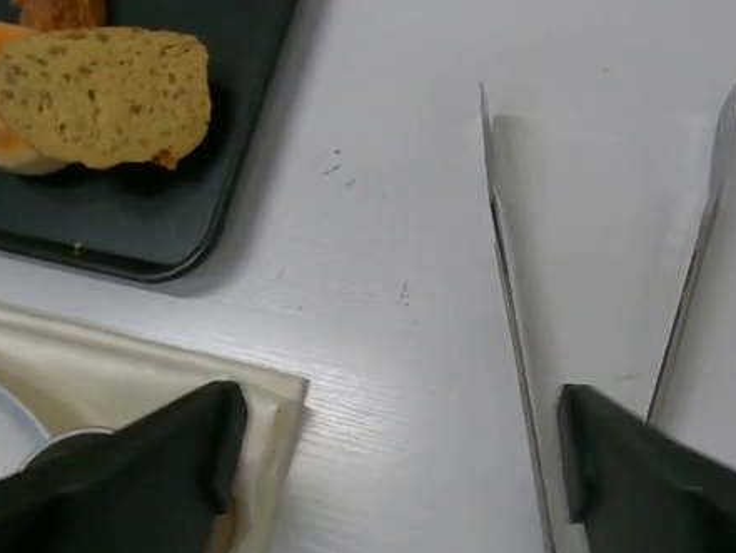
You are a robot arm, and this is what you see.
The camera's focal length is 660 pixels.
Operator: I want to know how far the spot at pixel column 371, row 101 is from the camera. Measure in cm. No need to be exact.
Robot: The distance from the camera to the spot at pixel column 371, row 101 is 39 centimeters.
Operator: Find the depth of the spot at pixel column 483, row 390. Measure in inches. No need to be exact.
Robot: Relative to the camera, the spot at pixel column 483, row 390 sits at a depth of 13 inches.
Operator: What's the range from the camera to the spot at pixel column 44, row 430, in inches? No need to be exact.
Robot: The spot at pixel column 44, row 430 has a depth from the camera of 13 inches.
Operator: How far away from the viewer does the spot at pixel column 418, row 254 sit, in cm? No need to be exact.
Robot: In camera coordinates, the spot at pixel column 418, row 254 has a depth of 35 centimeters.
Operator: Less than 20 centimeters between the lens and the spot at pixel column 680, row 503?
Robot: yes
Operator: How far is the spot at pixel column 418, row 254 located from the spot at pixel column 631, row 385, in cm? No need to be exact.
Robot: Going straight from the spot at pixel column 418, row 254 to the spot at pixel column 631, row 385 covers 13 centimeters.
